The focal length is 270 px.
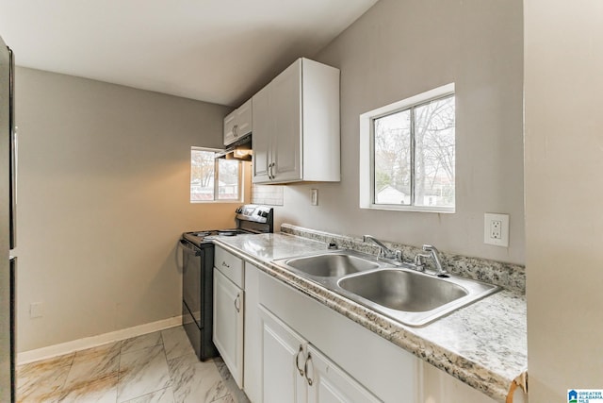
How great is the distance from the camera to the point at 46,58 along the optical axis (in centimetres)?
201

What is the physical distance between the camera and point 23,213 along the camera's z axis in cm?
210

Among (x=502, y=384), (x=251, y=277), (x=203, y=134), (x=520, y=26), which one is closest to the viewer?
(x=502, y=384)

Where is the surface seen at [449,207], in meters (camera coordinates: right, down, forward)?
(0.70, 0.03, 1.25)

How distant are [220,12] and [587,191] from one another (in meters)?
1.82

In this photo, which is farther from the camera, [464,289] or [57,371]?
[57,371]

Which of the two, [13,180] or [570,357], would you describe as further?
[13,180]

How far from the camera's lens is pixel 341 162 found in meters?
1.79

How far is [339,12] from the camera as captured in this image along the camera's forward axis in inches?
62.4

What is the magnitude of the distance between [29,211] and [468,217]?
9.98 feet

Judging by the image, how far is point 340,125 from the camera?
179 centimetres

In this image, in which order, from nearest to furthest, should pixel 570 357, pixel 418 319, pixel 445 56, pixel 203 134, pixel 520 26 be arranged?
1. pixel 570 357
2. pixel 418 319
3. pixel 520 26
4. pixel 445 56
5. pixel 203 134

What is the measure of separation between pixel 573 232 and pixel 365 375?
25.1 inches

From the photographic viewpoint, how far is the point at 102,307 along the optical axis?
239cm

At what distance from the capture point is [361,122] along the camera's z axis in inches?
64.6

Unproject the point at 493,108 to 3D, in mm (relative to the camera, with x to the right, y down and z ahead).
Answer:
(747, -363, 1035)

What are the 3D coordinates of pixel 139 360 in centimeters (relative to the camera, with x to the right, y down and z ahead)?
(-130, 127, 213)

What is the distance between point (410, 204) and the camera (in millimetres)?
1447

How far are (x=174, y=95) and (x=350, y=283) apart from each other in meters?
2.60

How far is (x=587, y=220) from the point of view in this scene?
0.39m

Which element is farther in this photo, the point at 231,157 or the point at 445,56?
the point at 231,157

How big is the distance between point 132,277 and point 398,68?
109 inches

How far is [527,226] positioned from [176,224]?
2.82 metres
